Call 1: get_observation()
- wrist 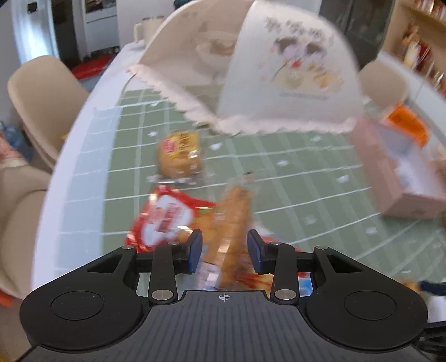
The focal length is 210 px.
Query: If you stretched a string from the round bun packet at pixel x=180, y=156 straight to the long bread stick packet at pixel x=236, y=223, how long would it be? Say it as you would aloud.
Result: Twelve centimetres.
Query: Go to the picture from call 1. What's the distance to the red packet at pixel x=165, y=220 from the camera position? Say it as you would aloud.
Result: Twenty-two centimetres.
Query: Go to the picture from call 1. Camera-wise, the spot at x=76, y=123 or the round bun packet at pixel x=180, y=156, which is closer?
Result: The round bun packet at pixel x=180, y=156.
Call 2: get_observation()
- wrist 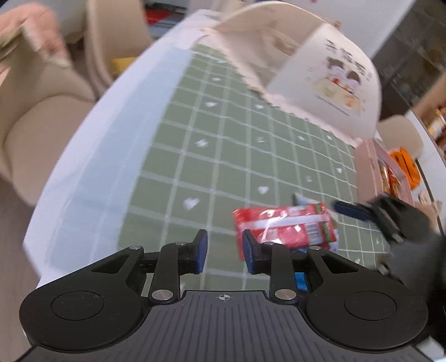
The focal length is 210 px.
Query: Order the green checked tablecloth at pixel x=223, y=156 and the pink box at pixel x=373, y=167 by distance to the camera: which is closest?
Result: The green checked tablecloth.
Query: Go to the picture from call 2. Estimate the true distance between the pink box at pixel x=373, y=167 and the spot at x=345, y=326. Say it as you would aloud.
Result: Forty-five centimetres.
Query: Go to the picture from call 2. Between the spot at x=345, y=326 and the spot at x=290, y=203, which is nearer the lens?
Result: The spot at x=345, y=326.
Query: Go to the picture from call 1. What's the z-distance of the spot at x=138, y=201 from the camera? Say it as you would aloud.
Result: Twenty-five centimetres.
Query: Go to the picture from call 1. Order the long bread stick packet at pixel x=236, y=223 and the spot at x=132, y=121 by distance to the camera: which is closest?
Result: The long bread stick packet at pixel x=236, y=223.
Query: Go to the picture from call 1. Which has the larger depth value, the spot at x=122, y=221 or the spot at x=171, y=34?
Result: The spot at x=171, y=34.
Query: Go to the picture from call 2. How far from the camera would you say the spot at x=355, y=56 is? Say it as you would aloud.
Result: Forty-one centimetres.
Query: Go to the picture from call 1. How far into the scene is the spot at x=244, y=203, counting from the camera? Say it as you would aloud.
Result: Twenty-three centimetres.
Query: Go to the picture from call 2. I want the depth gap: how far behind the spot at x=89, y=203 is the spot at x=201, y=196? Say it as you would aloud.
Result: Six centimetres.
